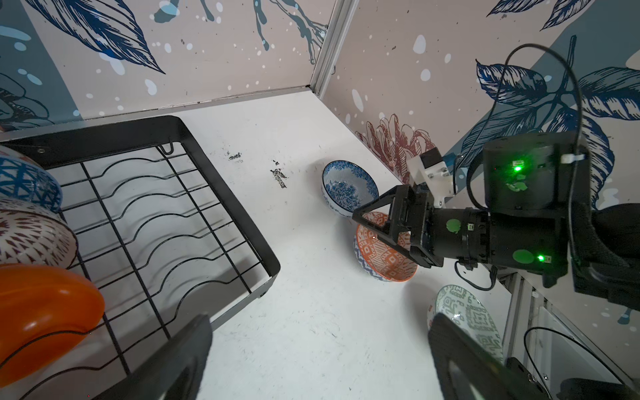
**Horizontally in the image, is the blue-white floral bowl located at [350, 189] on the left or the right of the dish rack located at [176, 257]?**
Right.

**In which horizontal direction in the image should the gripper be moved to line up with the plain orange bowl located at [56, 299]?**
Left.

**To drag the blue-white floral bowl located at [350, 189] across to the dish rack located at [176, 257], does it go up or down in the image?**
Down.

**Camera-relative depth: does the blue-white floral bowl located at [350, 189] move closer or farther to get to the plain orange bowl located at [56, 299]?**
Closer.

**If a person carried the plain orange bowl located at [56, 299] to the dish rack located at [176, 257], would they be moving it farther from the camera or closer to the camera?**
Farther.

